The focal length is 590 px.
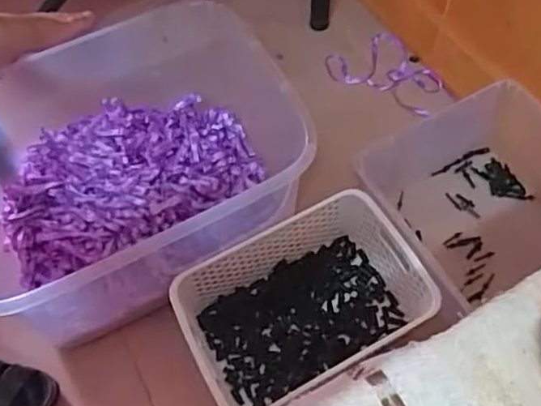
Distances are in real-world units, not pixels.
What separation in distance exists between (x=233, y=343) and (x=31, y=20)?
55.6 centimetres

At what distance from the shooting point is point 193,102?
0.958m

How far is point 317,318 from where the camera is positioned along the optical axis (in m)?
0.867

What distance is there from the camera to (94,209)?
83.4 cm

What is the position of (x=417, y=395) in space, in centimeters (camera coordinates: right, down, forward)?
(8.1, 10.5, 34.5)

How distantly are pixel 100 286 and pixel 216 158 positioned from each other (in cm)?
25.7

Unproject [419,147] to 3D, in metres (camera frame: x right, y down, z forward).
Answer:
(0.253, -0.098, 1.010)

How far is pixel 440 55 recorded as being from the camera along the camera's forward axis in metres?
1.032

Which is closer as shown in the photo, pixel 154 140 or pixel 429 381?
pixel 429 381

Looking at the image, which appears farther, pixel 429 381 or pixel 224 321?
pixel 224 321

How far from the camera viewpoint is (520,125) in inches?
36.23

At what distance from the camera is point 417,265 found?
77.8 centimetres

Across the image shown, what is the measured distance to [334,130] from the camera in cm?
110.1

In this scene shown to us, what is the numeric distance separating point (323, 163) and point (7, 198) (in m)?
0.535

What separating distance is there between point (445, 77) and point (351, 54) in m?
0.236

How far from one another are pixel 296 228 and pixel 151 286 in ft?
0.710

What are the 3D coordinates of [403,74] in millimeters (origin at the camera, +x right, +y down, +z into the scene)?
(240, -236, 1058)

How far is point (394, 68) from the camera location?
1.064 metres

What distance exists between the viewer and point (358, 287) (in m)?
0.885

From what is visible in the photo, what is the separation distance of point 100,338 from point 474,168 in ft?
2.080
